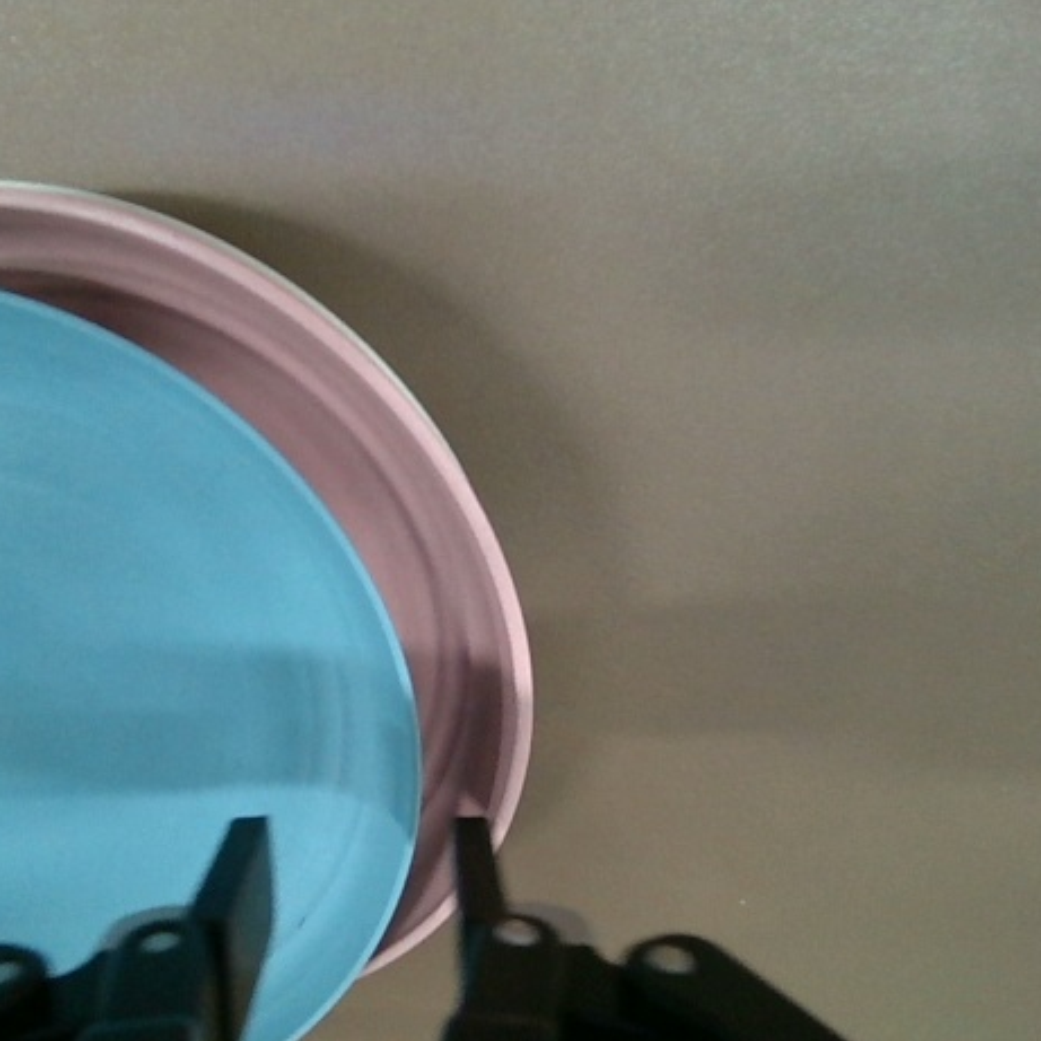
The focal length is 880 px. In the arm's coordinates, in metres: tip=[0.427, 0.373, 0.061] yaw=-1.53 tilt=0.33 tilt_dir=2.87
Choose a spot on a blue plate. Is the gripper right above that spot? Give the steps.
Blue plate: pixel (35, 626)
Where the gripper would land: (373, 800)
Gap right in the picture ~ -0.078 m
Gap up in the picture ~ 0.025 m
Picture right, in the arm's axes = (cos(yaw), sin(yaw)) = (cos(-1.53), sin(-1.53)) = (0.041, -0.999)
Picture up, in the arm's axes = (-sin(yaw), cos(yaw)) = (0.999, 0.041)
Move = gap right * picture right + gap up * picture up = -0.078 * (0.041, -0.999) + 0.025 * (0.999, 0.041) = (0.022, 0.079) m
Target = tip + move = (0.427, 0.373) + (0.022, 0.079) = (0.449, 0.452) m
Distance to move = sqrt(0.022**2 + 0.079**2) = 0.082 m
Lined up (within 0.02 m)? 0.082 >= 0.02, so no
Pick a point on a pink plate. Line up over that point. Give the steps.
Pink plate: pixel (120, 265)
Where the gripper would land: (373, 800)
Gap right in the picture ~ -0.046 m
Gap up in the picture ~ 0.102 m
Picture right, in the arm's axes = (cos(yaw), sin(yaw)) = (cos(-1.53), sin(-1.53)) = (0.041, -0.999)
Picture up, in the arm's axes = (-sin(yaw), cos(yaw)) = (0.999, 0.041)
Move = gap right * picture right + gap up * picture up = -0.046 * (0.041, -0.999) + 0.102 * (0.999, 0.041) = (0.100, 0.050) m
Target = tip + move = (0.427, 0.373) + (0.100, 0.050) = (0.527, 0.423) m
Distance to move = sqrt(0.100**2 + 0.050**2) = 0.112 m
Lined up before moving (within 0.02 m)? 0.112 >= 0.02, so no
